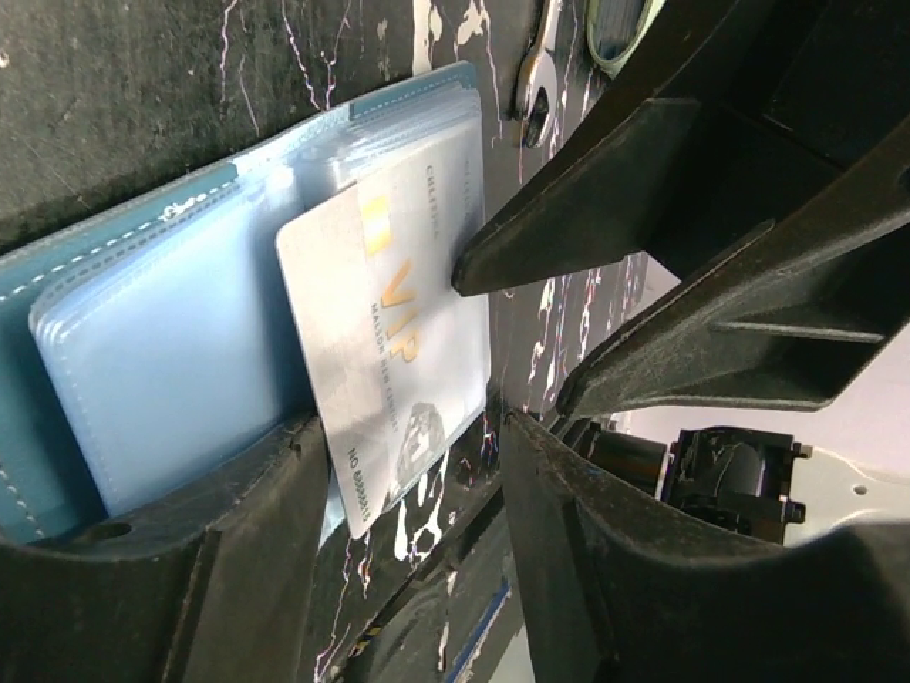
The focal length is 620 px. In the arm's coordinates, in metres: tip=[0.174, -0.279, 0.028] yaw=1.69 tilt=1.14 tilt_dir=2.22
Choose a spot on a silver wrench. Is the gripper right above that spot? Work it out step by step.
Silver wrench: pixel (538, 86)
Spot straight below the gripper: (384, 413)
Error right in the image ≈ 0.130 m
Error up in the image ≈ 0.076 m
Image right, in the arm's axes = (cos(yaw), sin(yaw)) = (cos(1.69), sin(1.69)) = (-0.119, 0.993)
Image up, in the arm's axes = (-sin(yaw), cos(yaw)) = (-0.993, -0.119)
Move = error right · image right + error up · image up = 0.130 · (-0.119, 0.993) + 0.076 · (-0.993, -0.119) = (-0.091, 0.120) m
Goal = tip + move = (0.174, -0.279) + (-0.091, 0.120) = (0.083, -0.159) m
Length of the move = √((-0.091)² + 0.120²) = 0.151 m
Lined up (within 0.02 m)? 0.151 ≥ 0.02, so no
